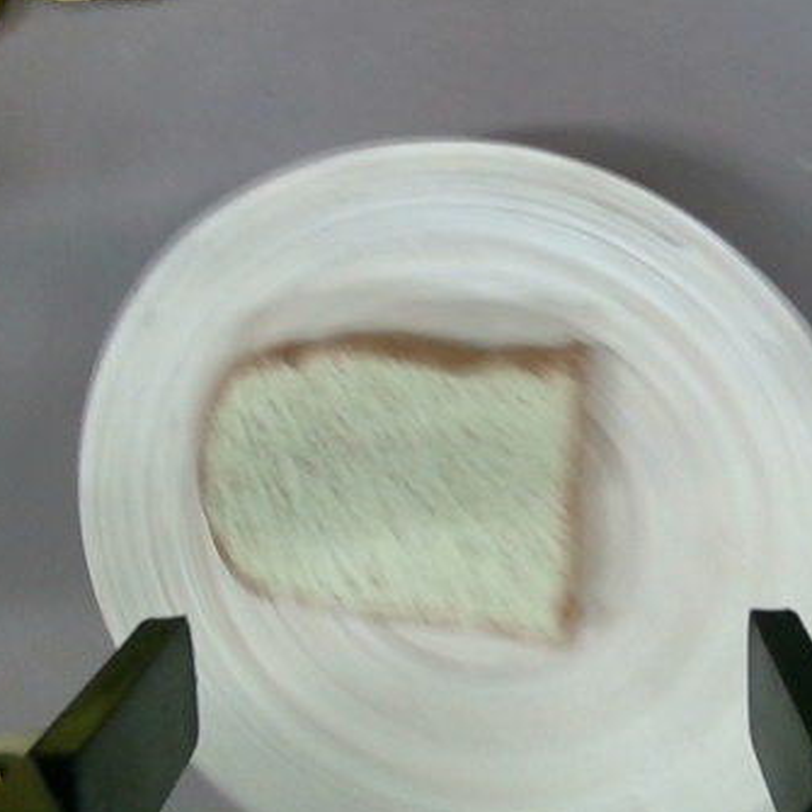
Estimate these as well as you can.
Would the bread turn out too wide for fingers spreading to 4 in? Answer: Yes.
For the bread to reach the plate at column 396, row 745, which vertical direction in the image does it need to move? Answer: down
